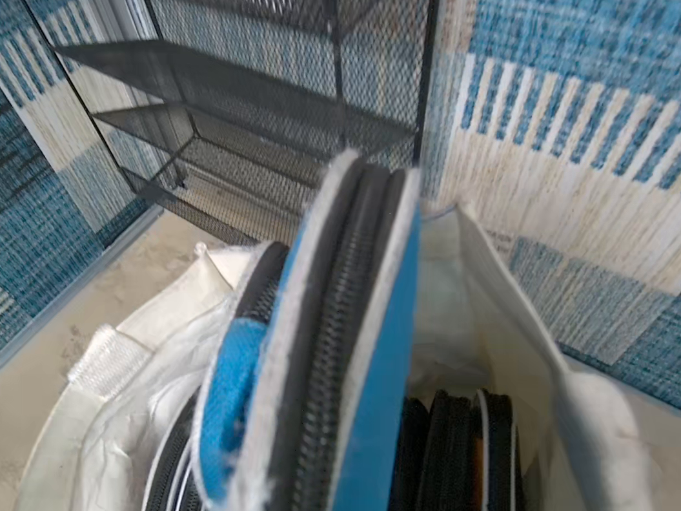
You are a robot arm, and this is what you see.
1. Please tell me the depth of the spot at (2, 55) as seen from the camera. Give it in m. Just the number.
0.45
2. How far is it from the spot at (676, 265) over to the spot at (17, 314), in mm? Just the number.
739
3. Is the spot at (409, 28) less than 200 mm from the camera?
no
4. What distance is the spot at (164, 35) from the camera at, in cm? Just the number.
51
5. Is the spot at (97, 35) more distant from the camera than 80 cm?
no
